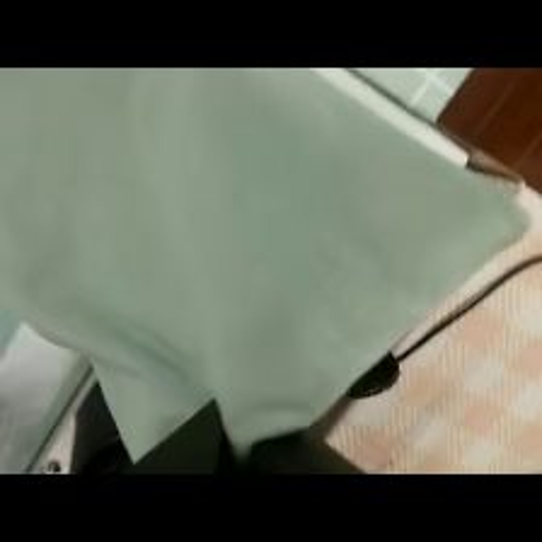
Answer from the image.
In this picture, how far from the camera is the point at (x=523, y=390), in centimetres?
~52.2 centimetres

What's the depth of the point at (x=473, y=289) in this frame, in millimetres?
~468 millimetres

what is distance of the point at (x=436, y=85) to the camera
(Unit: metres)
~0.391 metres

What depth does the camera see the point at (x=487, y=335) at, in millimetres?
~490 millimetres

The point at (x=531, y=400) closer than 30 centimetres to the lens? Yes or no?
no

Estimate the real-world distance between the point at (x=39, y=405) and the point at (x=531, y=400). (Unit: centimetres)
~44.2 centimetres

